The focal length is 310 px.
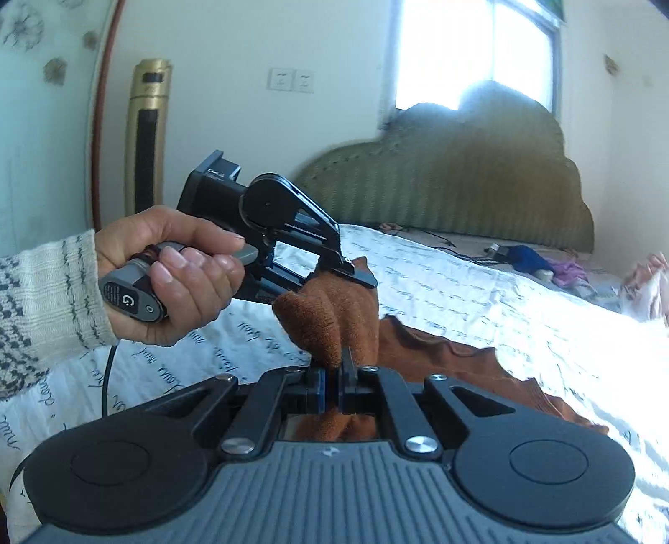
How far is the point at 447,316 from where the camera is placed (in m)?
0.49

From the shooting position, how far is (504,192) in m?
1.31

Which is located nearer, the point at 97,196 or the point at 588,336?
the point at 588,336

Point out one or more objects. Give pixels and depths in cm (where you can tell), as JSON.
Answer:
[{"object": "bed", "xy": [502, 301], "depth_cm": 55.5}, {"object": "brown cloth", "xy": [335, 318]}]

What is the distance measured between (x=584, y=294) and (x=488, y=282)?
23.16 inches

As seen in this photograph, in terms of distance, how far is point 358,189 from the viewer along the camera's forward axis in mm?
1158

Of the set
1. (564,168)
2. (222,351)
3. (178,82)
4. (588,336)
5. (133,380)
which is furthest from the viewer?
(564,168)

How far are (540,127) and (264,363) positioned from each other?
1737mm

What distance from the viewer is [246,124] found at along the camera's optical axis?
39.97 inches

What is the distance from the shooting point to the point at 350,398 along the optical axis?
0.09 m

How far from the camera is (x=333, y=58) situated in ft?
3.23

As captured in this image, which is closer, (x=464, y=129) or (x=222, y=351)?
(x=222, y=351)

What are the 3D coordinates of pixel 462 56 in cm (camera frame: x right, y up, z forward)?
(62.3, 105.3, 109.4)

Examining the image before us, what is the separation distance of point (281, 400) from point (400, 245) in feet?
2.41

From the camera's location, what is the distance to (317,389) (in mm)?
96

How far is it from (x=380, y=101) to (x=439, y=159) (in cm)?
34.0

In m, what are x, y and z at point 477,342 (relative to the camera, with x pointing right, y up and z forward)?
(0.223, -0.093, 0.431)

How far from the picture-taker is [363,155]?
1.11 meters
